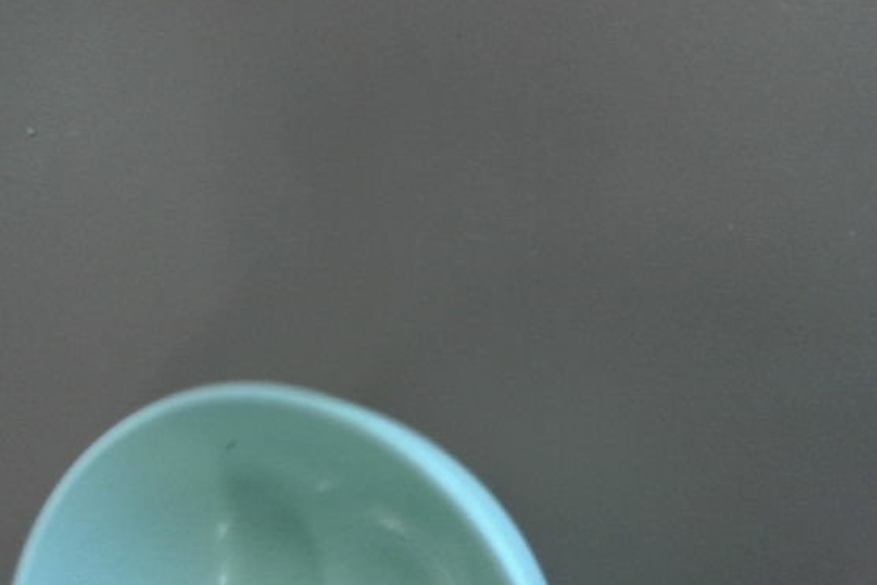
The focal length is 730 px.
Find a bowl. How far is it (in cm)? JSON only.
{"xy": [272, 571], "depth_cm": 20.0}
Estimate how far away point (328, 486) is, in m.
0.196
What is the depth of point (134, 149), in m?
0.248
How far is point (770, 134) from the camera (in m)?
0.187
